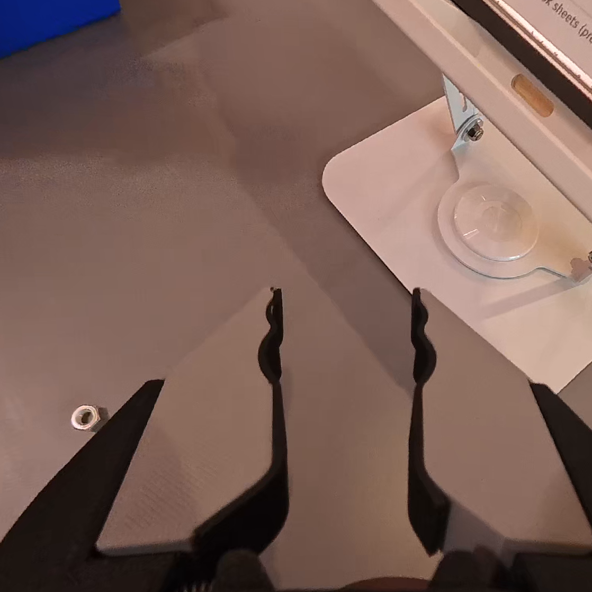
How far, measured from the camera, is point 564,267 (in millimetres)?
283

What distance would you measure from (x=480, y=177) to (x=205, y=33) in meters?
0.25

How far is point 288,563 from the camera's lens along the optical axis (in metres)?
0.22

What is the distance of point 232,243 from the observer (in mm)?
300

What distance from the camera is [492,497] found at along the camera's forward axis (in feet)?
0.20

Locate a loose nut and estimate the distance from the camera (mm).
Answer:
(88, 417), 254 mm

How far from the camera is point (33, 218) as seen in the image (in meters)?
0.31

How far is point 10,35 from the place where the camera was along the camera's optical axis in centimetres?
35.6

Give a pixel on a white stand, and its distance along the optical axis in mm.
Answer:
(489, 243), 287 mm

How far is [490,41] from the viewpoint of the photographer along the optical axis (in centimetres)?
15.5

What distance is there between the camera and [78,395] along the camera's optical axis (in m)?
0.26

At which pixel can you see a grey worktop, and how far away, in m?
(60, 209), 0.311 m

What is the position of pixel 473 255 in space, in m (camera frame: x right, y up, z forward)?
(0.126, 0.027, 0.287)

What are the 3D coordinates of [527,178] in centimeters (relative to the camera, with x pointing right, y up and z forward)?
(18.1, 8.8, 31.7)
